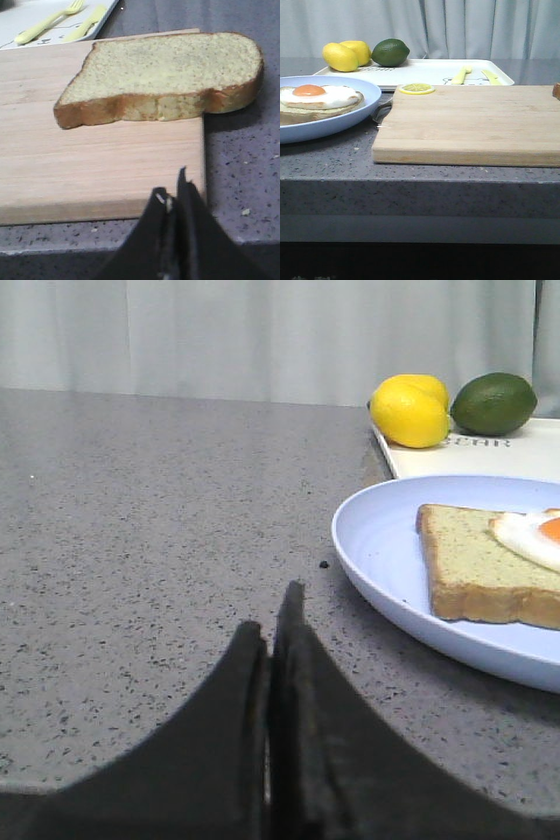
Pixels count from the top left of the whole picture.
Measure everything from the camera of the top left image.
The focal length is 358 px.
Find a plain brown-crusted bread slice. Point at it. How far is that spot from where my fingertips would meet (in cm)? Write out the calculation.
Where the fingertips would meet: at (177, 213), depth ≈ 11.7 cm
Plain brown-crusted bread slice: at (164, 79), depth ≈ 25.2 cm
Forward = object depth - fingertip depth = 25.2 - 11.7 = 13.5 cm
Right of the fingertips ≈ -0.6 cm
Down from the fingertips ≈ -5.7 cm
Total distance = √(forward² + right² + down²) = √(13.5² + (-0.6)² + (-5.7)²) = 14.7 cm
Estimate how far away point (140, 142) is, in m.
0.22
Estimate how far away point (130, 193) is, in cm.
18.5
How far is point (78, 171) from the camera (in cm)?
20.5
